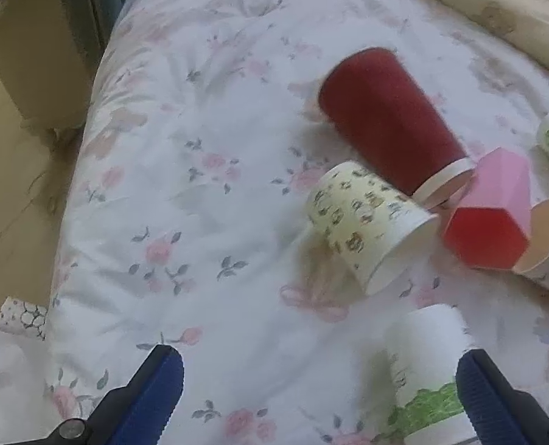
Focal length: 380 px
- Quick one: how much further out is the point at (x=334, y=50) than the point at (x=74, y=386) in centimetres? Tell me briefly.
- Around 21.3cm, I think.
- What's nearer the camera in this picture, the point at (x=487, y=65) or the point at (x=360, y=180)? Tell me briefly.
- The nearer one is the point at (x=360, y=180).
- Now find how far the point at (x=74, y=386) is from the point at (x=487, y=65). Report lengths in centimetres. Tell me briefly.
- Roughly 55.9cm.
